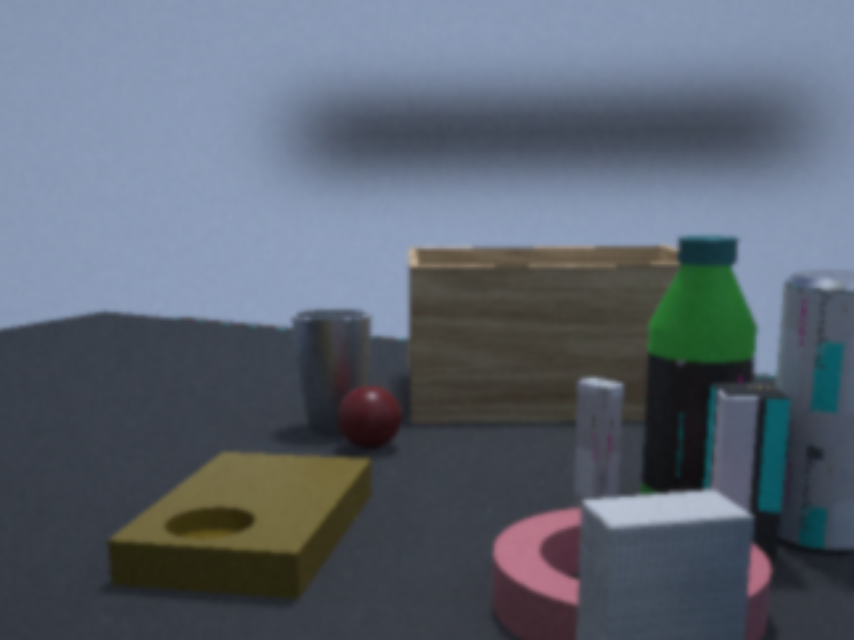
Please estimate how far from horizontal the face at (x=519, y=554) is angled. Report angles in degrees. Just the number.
0
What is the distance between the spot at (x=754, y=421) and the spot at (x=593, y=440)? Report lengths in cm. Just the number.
8.6
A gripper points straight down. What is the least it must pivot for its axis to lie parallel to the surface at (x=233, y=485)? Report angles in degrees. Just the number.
90
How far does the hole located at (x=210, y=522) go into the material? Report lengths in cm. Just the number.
1.1
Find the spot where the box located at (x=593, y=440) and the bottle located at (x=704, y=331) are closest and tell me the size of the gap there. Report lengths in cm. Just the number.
2.4
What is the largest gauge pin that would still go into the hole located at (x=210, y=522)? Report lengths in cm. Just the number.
4.3
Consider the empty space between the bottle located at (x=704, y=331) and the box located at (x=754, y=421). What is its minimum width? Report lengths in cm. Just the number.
1.9
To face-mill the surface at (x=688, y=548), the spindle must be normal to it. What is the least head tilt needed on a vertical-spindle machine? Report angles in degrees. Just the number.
90
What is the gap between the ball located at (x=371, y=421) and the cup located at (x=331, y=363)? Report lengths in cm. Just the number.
1.2
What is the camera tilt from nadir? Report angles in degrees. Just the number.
81
